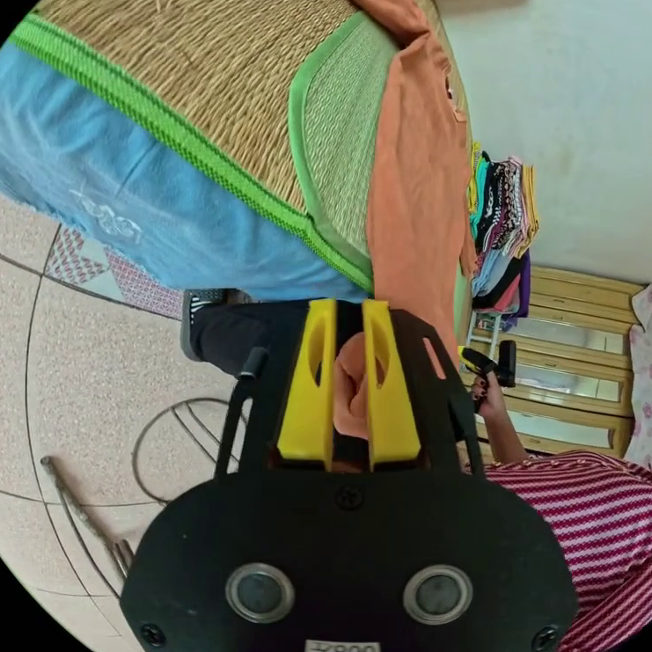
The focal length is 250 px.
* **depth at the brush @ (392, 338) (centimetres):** not visible
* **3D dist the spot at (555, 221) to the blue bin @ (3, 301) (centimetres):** not in the image
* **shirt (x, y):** (412, 172)
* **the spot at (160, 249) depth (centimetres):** 26.3
